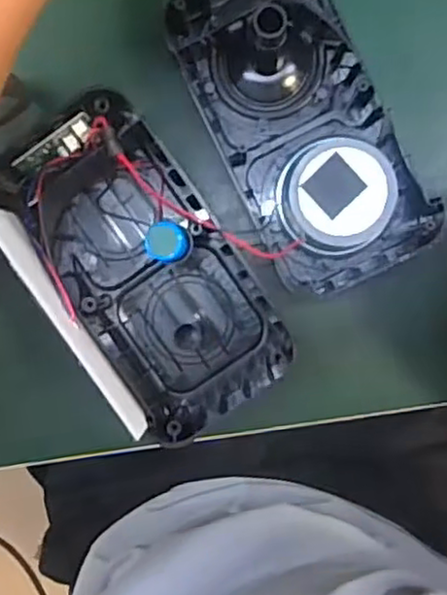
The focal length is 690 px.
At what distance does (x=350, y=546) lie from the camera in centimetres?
48.6

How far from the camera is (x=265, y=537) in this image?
437mm

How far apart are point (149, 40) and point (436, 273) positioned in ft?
0.695

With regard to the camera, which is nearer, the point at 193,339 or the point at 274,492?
the point at 193,339

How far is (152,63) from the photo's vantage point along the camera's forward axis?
0.409 meters

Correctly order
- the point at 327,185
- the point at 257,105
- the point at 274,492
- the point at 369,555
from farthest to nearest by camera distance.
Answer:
the point at 274,492
the point at 369,555
the point at 257,105
the point at 327,185

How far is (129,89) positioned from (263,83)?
7.8 centimetres

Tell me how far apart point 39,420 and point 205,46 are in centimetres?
25.1

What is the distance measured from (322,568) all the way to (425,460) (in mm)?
168

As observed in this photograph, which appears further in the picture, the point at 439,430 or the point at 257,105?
the point at 439,430

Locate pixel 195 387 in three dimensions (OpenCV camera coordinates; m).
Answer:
(-0.017, 0.054, 0.406)

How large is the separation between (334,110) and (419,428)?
29.9cm

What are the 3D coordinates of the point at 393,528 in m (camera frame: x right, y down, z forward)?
(0.135, 0.185, 0.548)

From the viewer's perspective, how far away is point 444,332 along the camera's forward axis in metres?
0.404

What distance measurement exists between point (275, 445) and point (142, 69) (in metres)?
0.327

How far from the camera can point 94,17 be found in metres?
0.397

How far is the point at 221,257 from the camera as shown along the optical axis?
0.401 m

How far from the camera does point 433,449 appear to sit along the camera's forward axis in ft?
1.892

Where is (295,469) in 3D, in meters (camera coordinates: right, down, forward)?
(0.061, 0.147, 0.585)

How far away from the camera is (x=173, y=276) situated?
0.405 meters

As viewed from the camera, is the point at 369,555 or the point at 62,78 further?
the point at 369,555

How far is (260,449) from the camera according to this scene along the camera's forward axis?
0.587 meters

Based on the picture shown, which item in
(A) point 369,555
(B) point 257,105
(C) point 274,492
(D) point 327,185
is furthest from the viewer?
(C) point 274,492
